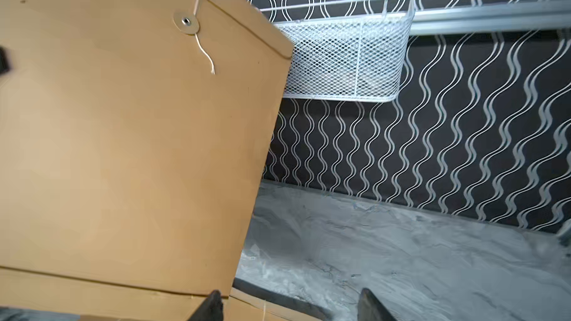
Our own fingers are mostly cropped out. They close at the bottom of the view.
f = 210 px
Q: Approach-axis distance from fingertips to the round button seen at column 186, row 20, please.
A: I'd say 17.7 centimetres.
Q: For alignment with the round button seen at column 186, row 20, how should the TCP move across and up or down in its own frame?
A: It's 10.1 centimetres left and 12.7 centimetres up.
